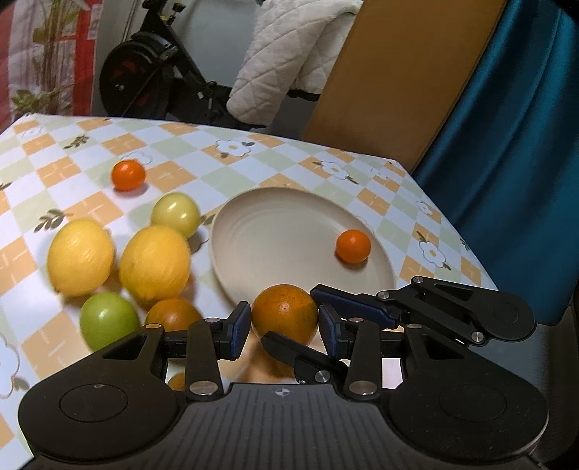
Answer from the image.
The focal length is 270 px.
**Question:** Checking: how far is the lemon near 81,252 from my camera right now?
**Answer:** 6.0 in

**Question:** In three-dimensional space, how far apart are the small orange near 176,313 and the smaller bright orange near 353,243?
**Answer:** 7.4 in

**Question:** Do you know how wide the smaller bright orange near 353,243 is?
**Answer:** 1.5 in

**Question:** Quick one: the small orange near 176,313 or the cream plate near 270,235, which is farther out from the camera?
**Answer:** the cream plate

